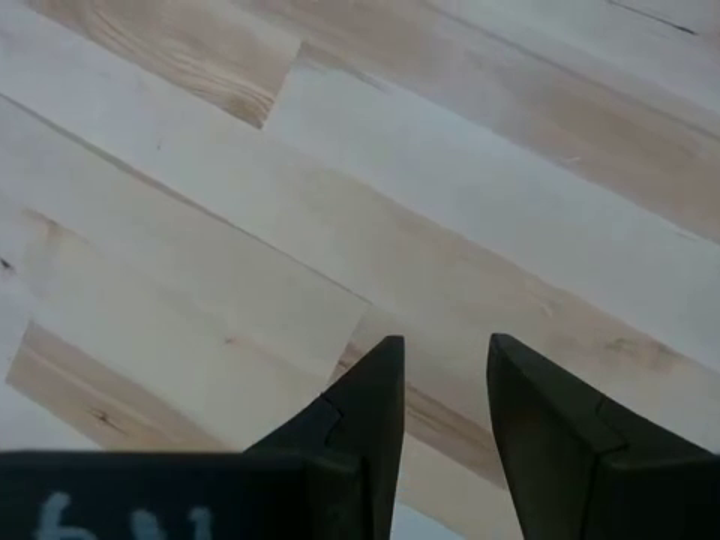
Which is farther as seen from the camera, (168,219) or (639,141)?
(168,219)

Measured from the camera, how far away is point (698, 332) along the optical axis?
0.181 meters

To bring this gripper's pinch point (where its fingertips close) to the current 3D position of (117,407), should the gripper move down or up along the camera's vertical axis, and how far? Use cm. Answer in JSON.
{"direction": "down", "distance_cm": 5.0}

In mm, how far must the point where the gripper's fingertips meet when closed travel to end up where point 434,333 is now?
103

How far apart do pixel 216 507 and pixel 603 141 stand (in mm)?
199

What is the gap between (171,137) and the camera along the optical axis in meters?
0.239

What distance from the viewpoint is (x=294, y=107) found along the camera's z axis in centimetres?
22.2

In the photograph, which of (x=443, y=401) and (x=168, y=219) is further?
(x=168, y=219)

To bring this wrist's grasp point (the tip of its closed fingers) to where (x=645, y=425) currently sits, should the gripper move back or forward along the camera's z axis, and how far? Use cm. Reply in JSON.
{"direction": "back", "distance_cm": 4.7}

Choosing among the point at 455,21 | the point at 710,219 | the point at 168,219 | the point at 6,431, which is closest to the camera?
the point at 710,219

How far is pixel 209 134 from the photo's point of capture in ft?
0.767

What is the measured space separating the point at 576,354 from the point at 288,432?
0.163 metres

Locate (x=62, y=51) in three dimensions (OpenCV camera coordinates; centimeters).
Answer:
(-14.7, -10.9, 25.3)

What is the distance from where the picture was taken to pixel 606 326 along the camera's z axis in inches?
7.50

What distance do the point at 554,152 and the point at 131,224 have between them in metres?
0.200

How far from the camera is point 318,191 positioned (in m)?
0.221

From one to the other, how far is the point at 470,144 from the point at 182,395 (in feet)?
0.590

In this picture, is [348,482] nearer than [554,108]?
Yes

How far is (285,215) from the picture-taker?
22.5 centimetres

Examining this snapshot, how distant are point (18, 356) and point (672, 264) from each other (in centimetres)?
31.8

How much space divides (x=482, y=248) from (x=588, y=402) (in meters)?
0.138

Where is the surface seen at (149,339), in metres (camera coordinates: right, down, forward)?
(-0.103, 0.034, 0.247)

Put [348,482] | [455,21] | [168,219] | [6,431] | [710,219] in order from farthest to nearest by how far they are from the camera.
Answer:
[6,431], [168,219], [455,21], [710,219], [348,482]

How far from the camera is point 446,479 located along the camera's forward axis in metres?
0.212

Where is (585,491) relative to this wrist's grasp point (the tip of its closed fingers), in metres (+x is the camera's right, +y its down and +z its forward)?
(0.008, 0.008, -0.050)

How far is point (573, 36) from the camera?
0.189 meters

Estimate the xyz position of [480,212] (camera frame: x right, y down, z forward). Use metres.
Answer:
(0.051, -0.024, 0.202)
